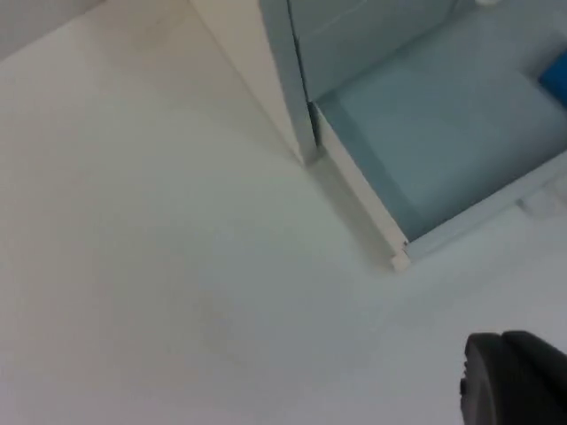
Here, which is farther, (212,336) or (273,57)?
(212,336)

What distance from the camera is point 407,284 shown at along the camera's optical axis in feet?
1.464

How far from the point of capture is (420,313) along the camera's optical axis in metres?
0.437

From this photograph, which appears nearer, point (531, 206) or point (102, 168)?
point (531, 206)

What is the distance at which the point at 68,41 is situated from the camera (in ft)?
1.894

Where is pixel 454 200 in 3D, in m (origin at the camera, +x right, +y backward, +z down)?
(0.140, -0.456, -0.018)

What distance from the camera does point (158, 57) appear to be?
55.4cm

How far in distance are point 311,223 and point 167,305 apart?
144 mm

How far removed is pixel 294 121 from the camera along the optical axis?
40.4cm

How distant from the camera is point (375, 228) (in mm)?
464

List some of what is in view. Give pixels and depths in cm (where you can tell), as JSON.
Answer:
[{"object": "drawer", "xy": [443, 133], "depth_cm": 47.2}, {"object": "block", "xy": [556, 77]}]

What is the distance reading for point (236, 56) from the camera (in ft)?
1.549

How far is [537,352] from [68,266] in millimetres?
465

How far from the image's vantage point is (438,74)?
1.590 feet

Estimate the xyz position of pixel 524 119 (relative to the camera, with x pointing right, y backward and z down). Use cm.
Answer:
(20.5, -47.4, -8.8)

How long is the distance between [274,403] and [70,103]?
1.170ft

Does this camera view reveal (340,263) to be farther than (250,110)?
No

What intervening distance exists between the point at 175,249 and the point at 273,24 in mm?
250
